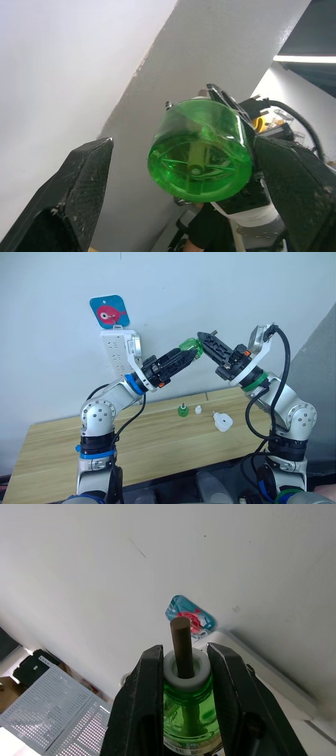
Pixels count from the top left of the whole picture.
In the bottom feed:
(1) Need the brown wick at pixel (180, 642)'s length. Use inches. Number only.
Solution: 1.0
